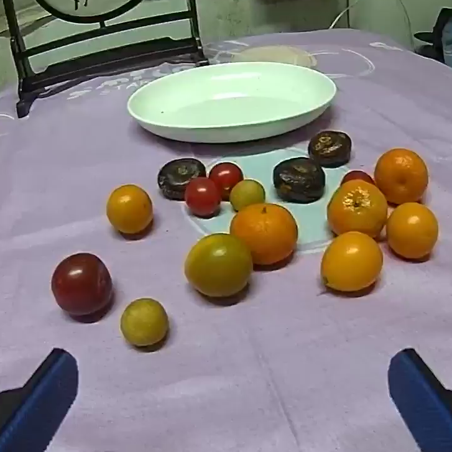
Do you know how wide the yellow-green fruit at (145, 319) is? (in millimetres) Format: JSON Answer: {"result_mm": 26}
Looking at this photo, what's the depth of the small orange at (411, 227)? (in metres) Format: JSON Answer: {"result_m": 0.22}
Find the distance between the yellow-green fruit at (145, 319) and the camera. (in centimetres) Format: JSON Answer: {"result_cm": 20}
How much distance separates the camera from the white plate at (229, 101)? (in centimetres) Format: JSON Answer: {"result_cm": 48}
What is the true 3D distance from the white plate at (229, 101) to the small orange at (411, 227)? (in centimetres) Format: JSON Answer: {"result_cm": 33}
